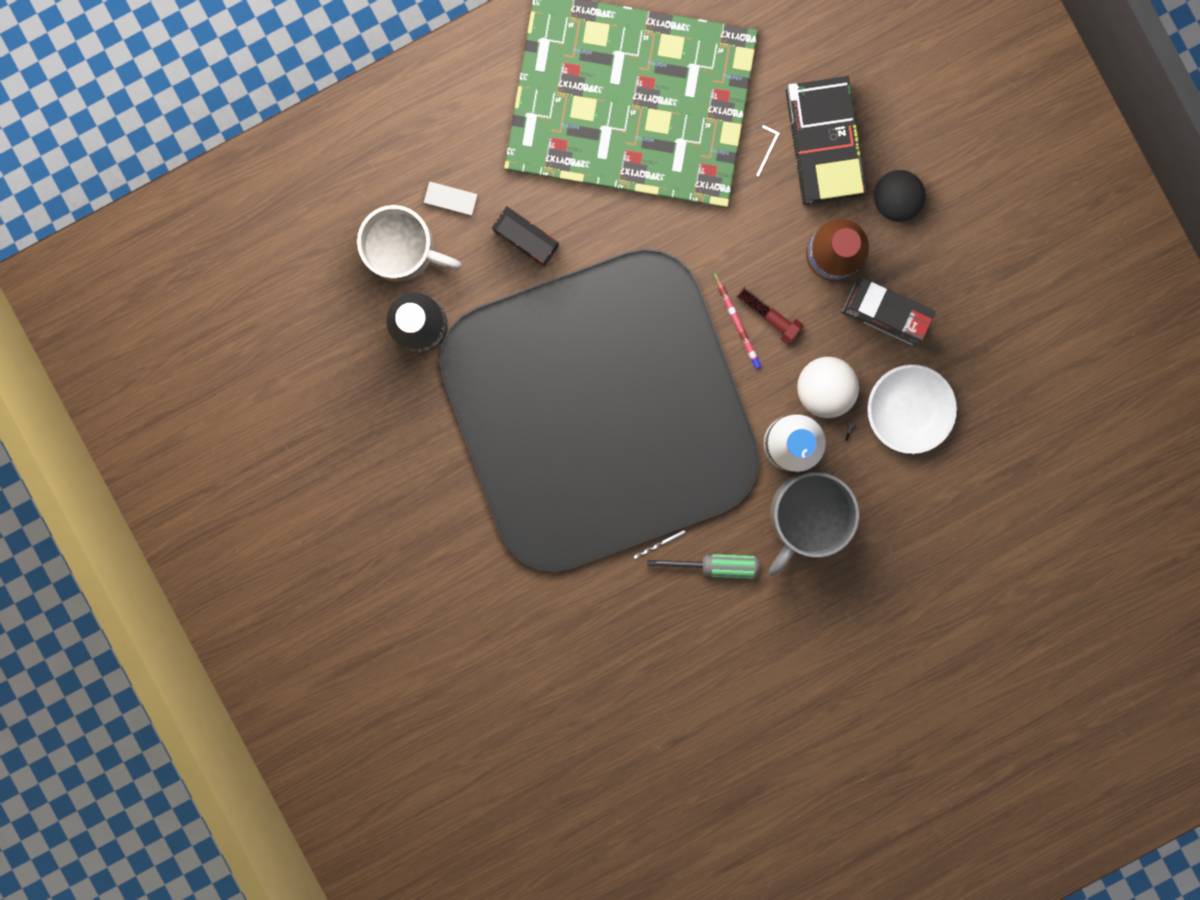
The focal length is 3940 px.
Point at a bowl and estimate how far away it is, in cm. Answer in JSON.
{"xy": [912, 409], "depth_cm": 431.5}
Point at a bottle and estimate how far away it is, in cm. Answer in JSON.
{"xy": [837, 250], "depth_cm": 408.8}
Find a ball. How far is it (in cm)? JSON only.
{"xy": [899, 195], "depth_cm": 426.3}
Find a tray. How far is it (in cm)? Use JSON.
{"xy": [599, 409], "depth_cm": 431.6}
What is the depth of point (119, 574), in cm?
404.7
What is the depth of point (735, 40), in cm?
429.5
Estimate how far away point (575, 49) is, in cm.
429.5
